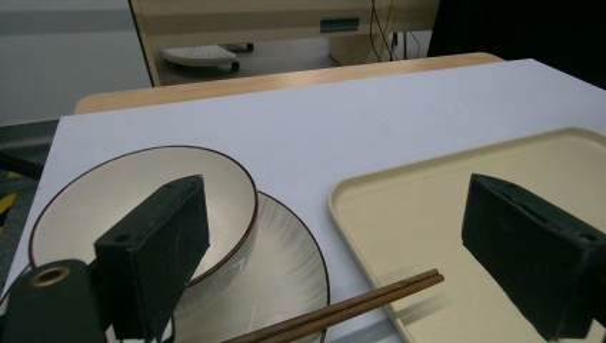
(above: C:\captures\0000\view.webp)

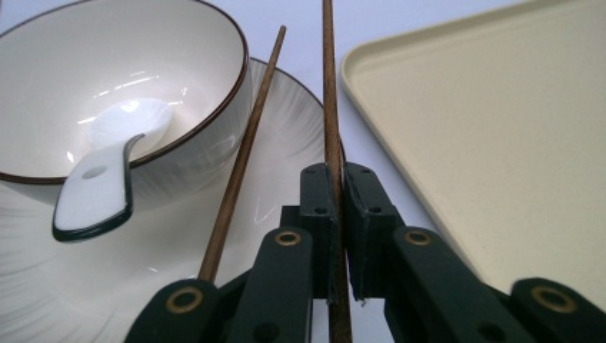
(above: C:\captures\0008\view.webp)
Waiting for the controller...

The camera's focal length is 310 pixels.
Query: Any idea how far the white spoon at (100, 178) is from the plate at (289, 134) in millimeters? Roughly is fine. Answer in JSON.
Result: {"estimate_mm": 116}
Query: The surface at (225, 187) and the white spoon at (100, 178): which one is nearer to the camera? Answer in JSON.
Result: {"estimate": "white spoon at (100, 178)"}
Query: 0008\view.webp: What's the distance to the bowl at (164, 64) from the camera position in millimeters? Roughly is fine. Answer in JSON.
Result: {"estimate_mm": 174}
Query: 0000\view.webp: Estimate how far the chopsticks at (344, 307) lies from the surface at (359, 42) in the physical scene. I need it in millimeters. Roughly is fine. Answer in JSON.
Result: {"estimate_mm": 1833}
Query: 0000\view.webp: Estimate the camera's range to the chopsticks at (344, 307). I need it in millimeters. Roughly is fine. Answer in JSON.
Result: {"estimate_mm": 171}
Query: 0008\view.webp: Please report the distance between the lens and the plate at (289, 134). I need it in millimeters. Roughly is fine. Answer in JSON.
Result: {"estimate_mm": 186}
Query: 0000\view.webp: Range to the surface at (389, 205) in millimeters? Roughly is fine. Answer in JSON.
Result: {"estimate_mm": 282}
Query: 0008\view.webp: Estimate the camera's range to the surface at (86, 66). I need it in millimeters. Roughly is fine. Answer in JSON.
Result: {"estimate_mm": 157}
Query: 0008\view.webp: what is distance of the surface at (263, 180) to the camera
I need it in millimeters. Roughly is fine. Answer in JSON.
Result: {"estimate_mm": 174}
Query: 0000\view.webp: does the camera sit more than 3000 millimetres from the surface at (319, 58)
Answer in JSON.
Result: {"estimate": false}
